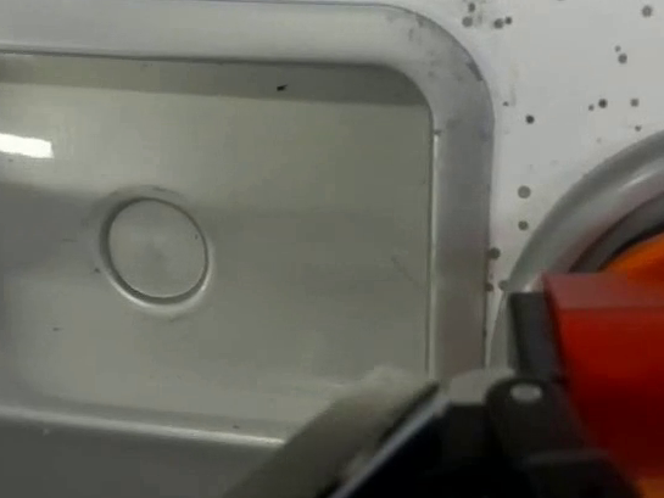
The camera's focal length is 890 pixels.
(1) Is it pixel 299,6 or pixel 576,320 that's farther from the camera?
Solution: Pixel 299,6 is the farther one.
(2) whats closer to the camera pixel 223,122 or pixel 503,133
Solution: Pixel 503,133 is closest.
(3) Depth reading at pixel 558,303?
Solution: I'd estimate 5.9 in.
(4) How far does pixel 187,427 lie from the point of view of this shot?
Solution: 13.8 in from the camera.
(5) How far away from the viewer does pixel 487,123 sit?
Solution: It's about 8.5 in away.
